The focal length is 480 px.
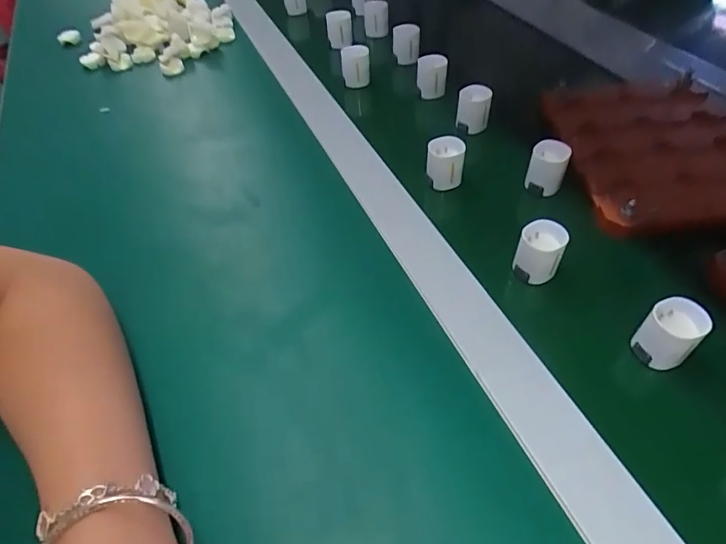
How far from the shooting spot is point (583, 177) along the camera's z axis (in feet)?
1.31

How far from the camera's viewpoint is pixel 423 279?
35.7 centimetres

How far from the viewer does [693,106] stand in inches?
17.22

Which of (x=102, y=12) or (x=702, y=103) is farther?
(x=102, y=12)

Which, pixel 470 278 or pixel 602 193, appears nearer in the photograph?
pixel 470 278

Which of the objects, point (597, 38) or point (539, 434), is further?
point (597, 38)

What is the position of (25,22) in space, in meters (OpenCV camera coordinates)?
(-0.445, -0.329, 0.629)

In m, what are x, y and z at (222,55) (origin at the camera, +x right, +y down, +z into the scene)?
(-0.168, -0.259, 0.570)

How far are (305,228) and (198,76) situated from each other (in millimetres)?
289

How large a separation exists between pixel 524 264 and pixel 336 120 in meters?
0.26

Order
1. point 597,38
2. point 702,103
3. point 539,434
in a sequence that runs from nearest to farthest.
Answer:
point 539,434
point 702,103
point 597,38

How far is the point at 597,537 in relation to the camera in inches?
9.65

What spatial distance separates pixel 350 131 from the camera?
0.48m

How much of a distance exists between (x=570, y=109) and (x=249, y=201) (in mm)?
307

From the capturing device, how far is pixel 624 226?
360 millimetres

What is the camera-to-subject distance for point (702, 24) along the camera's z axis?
35.25 inches

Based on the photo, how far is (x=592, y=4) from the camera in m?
0.97

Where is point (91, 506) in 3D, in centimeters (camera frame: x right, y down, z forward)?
(-11.6, 10.0, 20.5)

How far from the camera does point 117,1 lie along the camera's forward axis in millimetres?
603

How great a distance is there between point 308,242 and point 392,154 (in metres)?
0.33

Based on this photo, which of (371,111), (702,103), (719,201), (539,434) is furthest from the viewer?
(371,111)

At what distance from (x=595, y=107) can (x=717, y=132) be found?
102mm

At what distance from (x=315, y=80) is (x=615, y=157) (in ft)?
0.99
